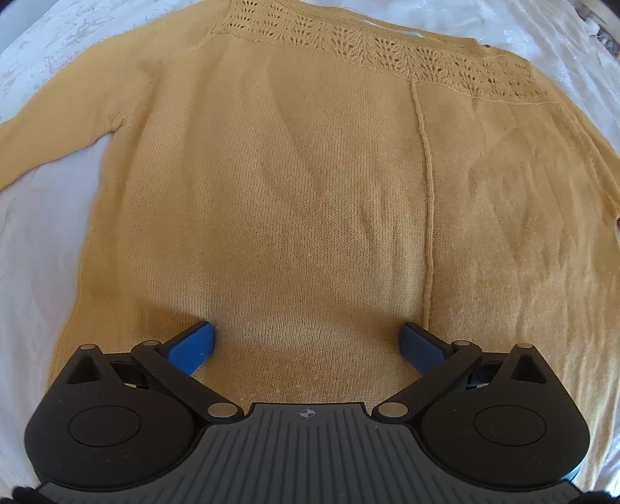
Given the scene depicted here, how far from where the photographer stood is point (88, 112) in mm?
147

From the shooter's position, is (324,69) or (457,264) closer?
(457,264)

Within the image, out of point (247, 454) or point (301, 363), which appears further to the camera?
point (301, 363)

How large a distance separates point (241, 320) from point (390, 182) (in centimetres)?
9.5

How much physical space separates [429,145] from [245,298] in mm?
126

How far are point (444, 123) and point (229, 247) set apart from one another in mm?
143

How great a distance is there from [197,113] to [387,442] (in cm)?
17.5

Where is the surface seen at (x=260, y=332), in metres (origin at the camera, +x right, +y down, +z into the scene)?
(-0.019, 0.031, 0.116)

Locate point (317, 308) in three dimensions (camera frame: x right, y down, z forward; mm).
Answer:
(4, 21, 119)

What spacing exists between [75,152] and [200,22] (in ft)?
0.485

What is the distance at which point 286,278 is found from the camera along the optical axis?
0.122 m

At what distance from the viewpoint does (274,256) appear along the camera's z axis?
0.409 ft

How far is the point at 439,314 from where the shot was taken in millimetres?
118

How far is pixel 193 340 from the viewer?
0.100 meters

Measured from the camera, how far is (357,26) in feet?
0.555

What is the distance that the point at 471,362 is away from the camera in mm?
77

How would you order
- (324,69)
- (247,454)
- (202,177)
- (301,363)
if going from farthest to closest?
1. (324,69)
2. (202,177)
3. (301,363)
4. (247,454)

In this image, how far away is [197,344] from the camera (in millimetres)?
102

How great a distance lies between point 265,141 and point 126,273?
97mm

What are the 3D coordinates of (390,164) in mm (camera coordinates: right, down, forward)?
(43, -48, 137)

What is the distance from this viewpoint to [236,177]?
135 millimetres

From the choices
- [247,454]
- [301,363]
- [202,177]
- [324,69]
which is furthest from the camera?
[324,69]

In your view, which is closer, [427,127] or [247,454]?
[247,454]
